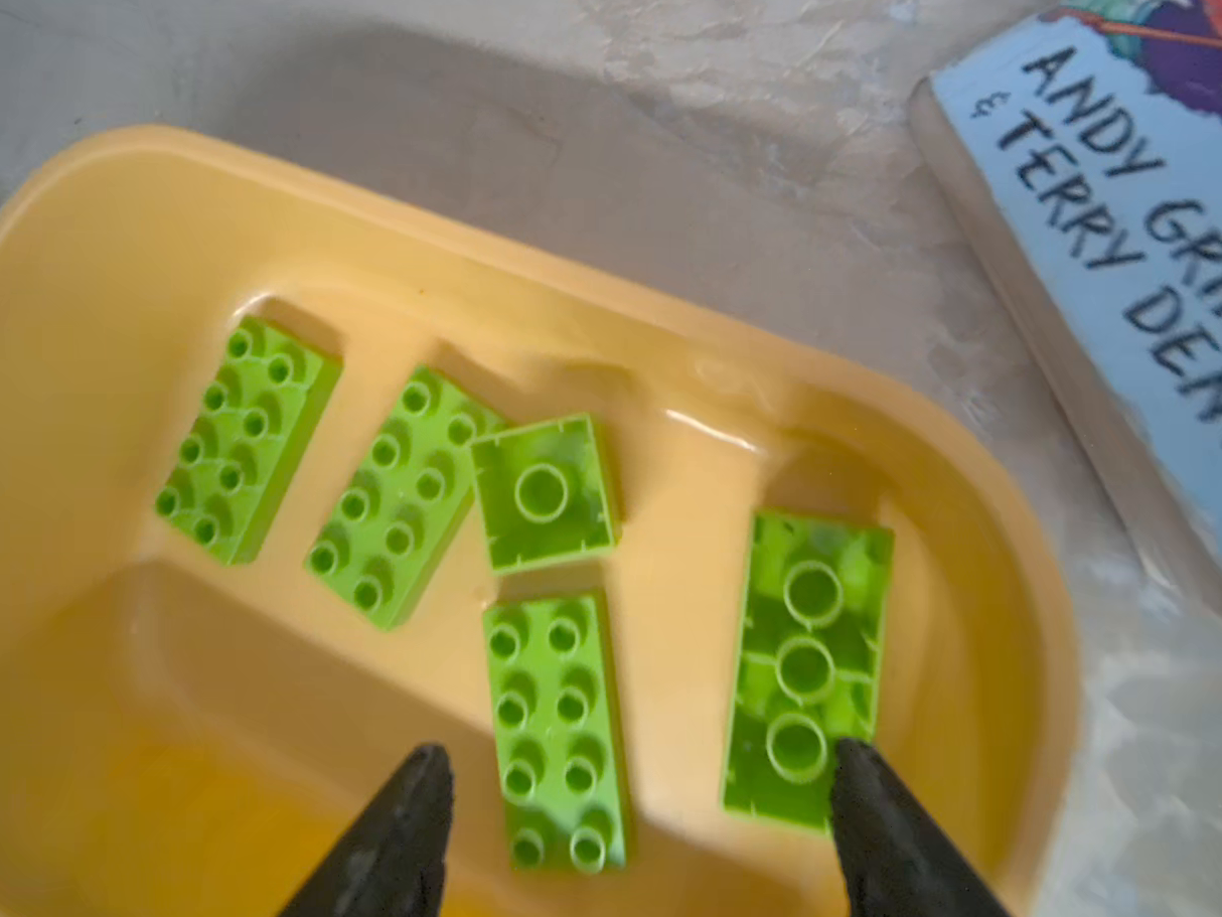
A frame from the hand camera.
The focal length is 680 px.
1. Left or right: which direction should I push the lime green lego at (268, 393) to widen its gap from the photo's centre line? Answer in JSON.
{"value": "left"}
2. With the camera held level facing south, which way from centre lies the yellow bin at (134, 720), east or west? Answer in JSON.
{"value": "east"}
